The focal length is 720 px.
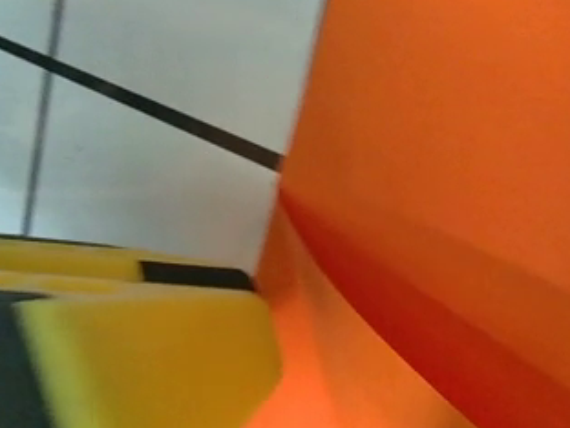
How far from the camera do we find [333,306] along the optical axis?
0.478ft

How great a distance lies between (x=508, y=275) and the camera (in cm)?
11.8

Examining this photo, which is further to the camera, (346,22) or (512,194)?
(346,22)

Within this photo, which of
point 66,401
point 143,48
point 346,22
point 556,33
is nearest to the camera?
point 66,401

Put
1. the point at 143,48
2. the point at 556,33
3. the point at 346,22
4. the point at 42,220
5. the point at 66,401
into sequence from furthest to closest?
the point at 42,220
the point at 143,48
the point at 346,22
the point at 556,33
the point at 66,401

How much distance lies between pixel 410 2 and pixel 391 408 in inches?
2.99

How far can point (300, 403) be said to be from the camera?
0.15 meters

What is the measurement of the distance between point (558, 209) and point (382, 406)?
52mm

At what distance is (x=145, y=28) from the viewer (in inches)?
7.34

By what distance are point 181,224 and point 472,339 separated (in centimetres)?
8.2

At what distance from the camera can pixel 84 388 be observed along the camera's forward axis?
8.8 cm

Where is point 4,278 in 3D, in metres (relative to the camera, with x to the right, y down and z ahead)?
(-0.039, 0.009, 0.107)

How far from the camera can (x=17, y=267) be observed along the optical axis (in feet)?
0.45

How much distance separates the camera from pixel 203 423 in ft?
0.33

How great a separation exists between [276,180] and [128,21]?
6.6 centimetres

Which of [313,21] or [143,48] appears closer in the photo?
[313,21]

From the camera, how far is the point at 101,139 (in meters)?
0.20

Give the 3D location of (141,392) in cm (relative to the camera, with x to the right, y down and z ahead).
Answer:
(-1.8, 2.3, 9.4)

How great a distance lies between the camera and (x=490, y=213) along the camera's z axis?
0.12 m

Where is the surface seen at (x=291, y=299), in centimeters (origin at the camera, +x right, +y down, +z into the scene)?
(0.2, 1.8, 15.4)

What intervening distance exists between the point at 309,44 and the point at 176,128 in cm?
4.6

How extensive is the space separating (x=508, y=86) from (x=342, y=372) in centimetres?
6.5
